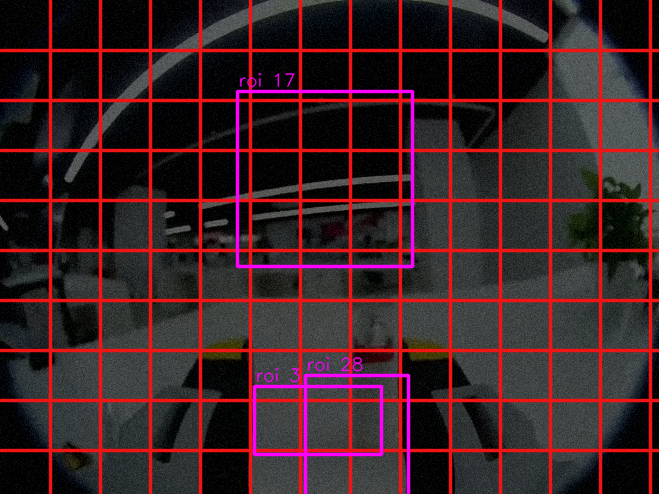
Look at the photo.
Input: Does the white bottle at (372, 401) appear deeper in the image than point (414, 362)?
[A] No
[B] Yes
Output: B
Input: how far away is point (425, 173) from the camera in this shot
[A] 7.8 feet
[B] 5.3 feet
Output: A
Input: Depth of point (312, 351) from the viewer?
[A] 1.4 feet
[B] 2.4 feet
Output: A
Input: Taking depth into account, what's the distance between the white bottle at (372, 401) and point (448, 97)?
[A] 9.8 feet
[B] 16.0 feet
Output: A
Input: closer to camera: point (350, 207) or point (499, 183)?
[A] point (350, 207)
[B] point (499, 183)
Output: B
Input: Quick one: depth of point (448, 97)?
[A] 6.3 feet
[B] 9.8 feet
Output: A
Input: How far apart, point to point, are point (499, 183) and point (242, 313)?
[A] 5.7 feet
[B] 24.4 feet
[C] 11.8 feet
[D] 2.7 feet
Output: C
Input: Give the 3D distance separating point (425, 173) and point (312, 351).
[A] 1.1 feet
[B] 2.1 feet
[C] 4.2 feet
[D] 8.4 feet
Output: D
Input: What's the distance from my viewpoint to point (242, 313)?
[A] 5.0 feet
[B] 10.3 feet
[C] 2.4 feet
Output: C
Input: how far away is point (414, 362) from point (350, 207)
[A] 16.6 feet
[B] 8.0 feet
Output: A
